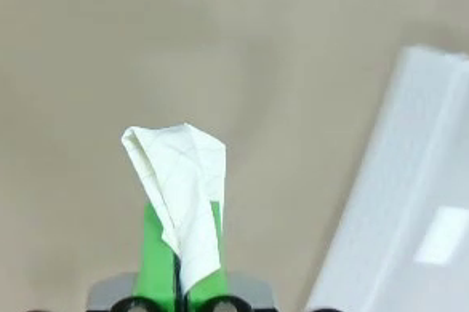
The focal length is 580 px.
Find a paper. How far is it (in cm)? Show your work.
Pixel: (180, 162)
Opposite edges: (166, 128), (220, 258)
Size in the image = √((220 - 166)² + (258 - 128)²) = 141 px
Real size ≈ 3.3 cm
Distance = focal length · real size / size in the image = 580 · 3.3 / 141 = 13.6 cm
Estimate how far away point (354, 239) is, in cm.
36.9
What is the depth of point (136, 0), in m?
0.314
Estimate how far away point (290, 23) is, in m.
0.336
